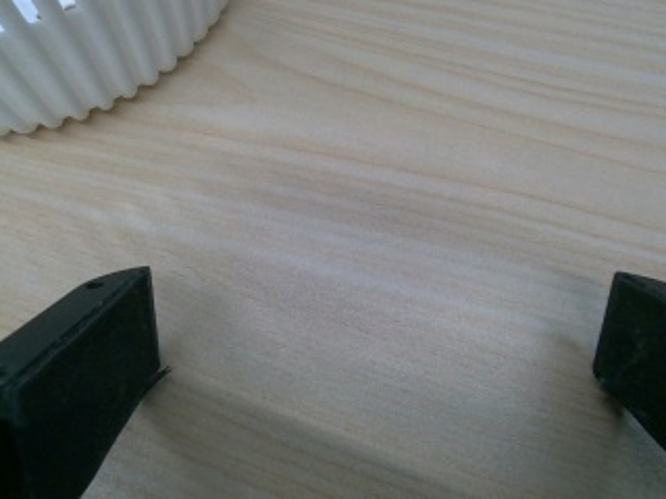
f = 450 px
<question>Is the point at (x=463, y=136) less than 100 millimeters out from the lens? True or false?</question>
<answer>False.</answer>
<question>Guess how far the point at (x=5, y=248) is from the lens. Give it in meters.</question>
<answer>0.153 meters.</answer>
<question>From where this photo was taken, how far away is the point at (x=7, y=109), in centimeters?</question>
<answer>15.6 centimeters.</answer>
